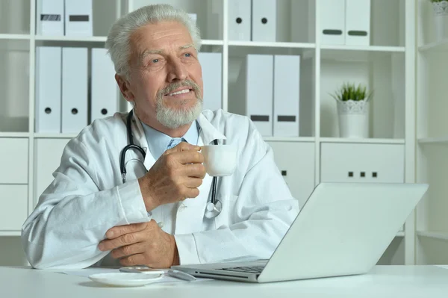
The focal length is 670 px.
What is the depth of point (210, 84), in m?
3.07
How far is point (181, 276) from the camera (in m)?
1.19
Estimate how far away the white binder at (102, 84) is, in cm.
299.6
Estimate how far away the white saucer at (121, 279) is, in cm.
109.1
